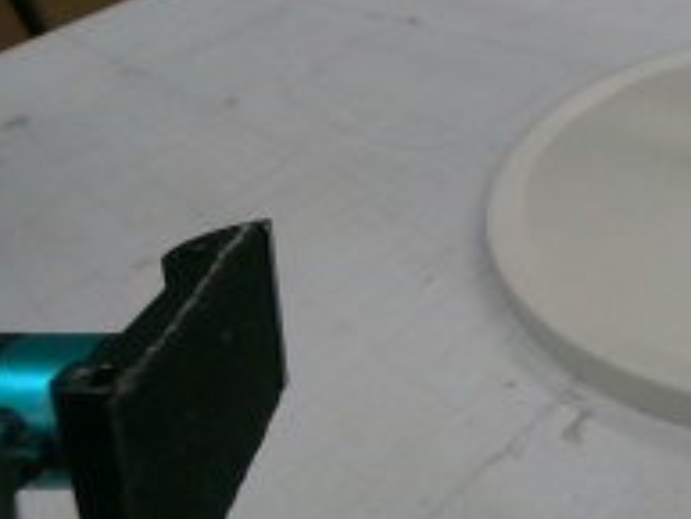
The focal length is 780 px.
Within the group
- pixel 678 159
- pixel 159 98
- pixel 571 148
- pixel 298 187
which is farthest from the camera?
pixel 159 98

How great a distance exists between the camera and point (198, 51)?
536 millimetres

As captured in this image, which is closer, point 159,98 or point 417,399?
point 417,399

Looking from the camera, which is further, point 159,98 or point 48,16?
point 48,16

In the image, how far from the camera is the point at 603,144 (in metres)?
0.275

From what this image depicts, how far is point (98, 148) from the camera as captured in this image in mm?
447

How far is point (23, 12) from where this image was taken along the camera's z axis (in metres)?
1.641

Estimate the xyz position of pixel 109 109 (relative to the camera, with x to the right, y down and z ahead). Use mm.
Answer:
(-138, -91, 495)

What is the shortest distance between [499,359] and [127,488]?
16.6 cm

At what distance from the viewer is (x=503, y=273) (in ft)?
0.770

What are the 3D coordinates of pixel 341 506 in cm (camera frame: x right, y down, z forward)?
(0.0, 6.3, 20.3)

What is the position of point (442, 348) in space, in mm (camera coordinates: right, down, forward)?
(30, 27, 236)

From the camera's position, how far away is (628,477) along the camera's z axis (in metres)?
0.178

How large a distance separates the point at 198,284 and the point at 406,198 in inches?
8.98

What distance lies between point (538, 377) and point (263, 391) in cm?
13.0

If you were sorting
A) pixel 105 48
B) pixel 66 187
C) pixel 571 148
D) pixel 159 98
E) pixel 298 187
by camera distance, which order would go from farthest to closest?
pixel 105 48 → pixel 159 98 → pixel 66 187 → pixel 298 187 → pixel 571 148

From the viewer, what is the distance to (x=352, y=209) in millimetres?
316

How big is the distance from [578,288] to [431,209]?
0.090 m

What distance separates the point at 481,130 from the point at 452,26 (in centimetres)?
13.3

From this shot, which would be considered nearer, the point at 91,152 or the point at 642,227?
the point at 642,227

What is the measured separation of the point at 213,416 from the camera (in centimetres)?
8.6

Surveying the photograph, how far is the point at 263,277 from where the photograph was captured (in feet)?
0.345

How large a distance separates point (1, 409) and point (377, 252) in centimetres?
21.2
